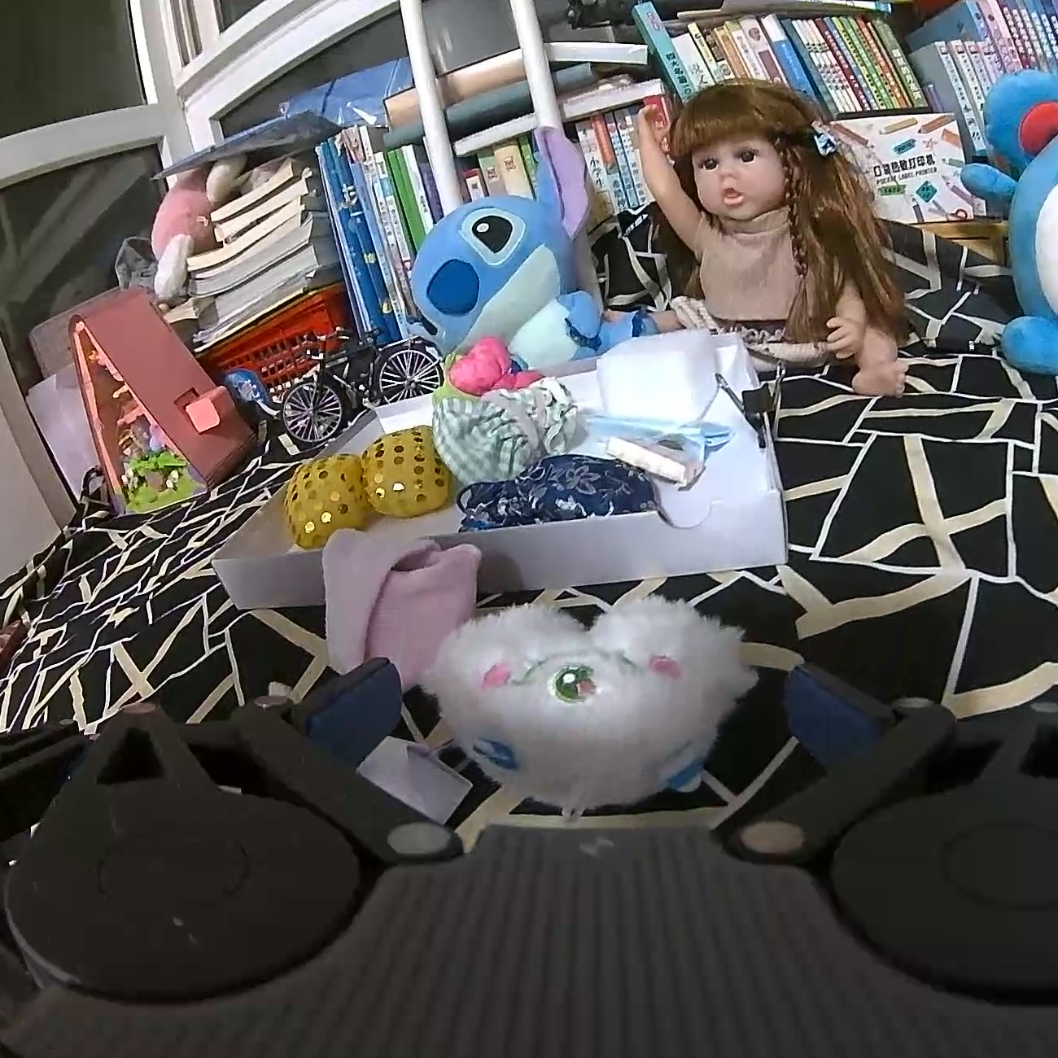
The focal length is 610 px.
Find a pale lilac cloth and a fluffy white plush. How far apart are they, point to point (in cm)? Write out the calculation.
Pale lilac cloth: pixel (395, 596), depth ≈ 20.0 cm
Fluffy white plush: pixel (580, 718), depth ≈ 15.1 cm
Difference in the image plane ≈ 7.0 cm
Depth difference = 20.0 − 15.1 = 4.9 cm
Straight-line distance = √(difference in the image plane² + depth difference²) = √(7.0² + 4.9²) = 8.5 cm
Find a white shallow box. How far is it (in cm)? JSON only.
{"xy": [729, 523], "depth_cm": 23.1}
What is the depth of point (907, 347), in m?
0.408
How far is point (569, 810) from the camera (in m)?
0.157
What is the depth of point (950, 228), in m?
0.407
